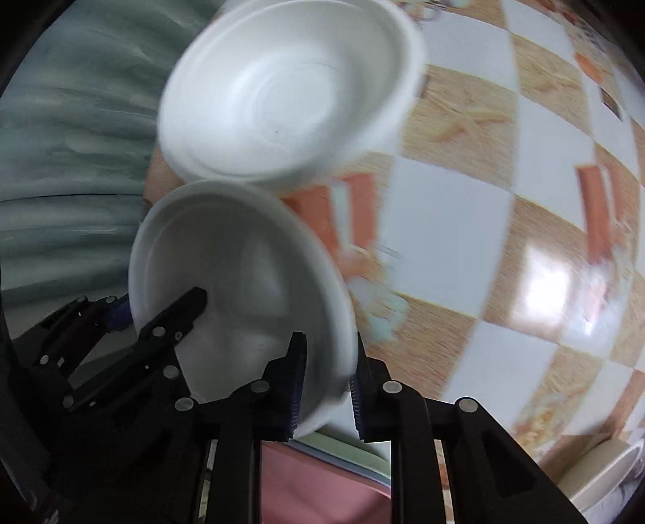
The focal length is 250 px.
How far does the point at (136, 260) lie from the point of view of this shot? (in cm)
about 10.9 cm
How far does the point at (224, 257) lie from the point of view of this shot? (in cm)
about 12.6 cm
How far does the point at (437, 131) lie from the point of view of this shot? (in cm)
about 9.7 cm
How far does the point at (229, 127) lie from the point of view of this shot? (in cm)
about 12.4 cm
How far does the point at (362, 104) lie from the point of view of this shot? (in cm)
about 10.4 cm
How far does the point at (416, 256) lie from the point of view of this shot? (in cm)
about 10.8 cm
